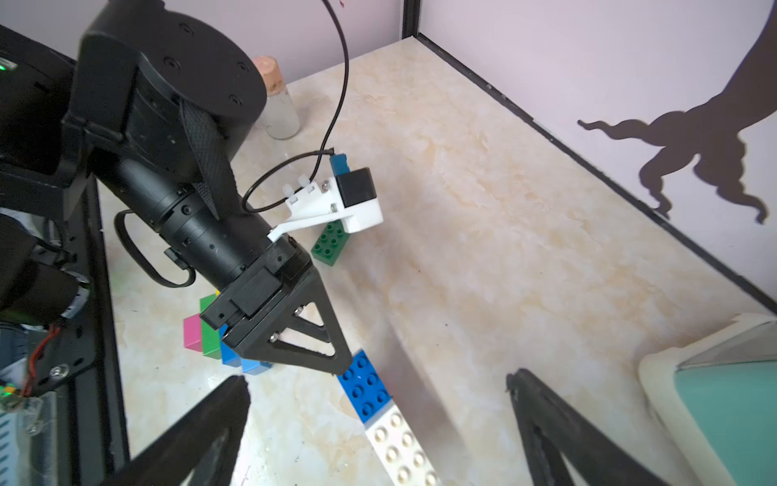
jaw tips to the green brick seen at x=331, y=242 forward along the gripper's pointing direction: 27.2 cm
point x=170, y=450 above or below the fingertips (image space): Below
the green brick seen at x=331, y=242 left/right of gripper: Left
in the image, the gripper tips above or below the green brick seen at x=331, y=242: Below
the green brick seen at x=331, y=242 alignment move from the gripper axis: Left by 7.0 cm, then down by 8.9 cm
